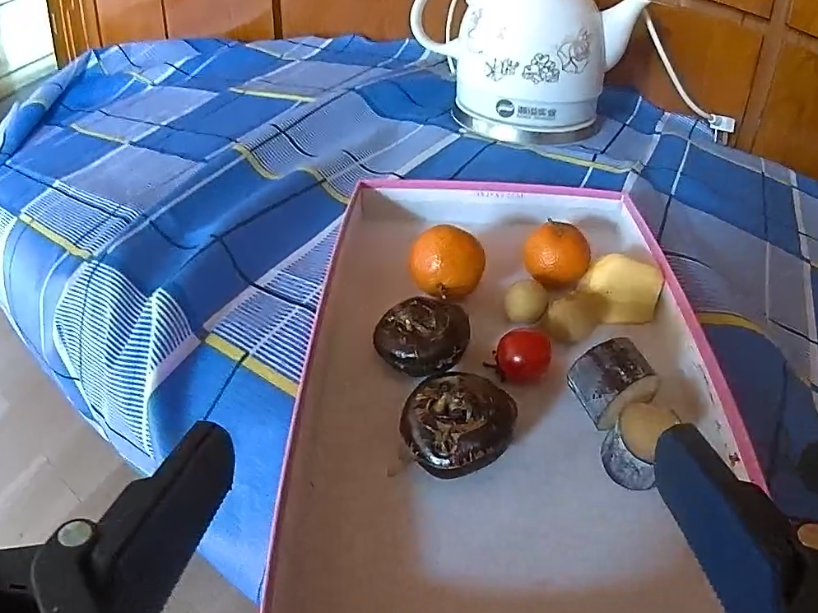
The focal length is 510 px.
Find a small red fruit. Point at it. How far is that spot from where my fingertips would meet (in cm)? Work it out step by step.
Where the fingertips would meet: pixel (441, 408), depth ≈ 13.1 cm
Small red fruit: pixel (522, 355), depth ≈ 23.3 cm
Ahead = object depth − fingertip depth = 23.3 − 13.1 = 10.2 cm
Right of the fingertips ≈ 3.7 cm
Down from the fingertips ≈ 0.2 cm
Distance = √(ahead² + right² + down²) = √(10.2² + 3.7² + 0.2²) = 10.9 cm
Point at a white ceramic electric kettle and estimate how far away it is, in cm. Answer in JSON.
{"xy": [536, 46], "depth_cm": 41.4}
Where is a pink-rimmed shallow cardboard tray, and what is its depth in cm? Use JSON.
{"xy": [527, 588], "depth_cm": 16.3}
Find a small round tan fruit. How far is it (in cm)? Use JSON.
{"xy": [527, 299], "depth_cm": 26.4}
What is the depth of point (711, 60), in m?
0.512
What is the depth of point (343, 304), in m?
0.273
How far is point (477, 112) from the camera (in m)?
0.479
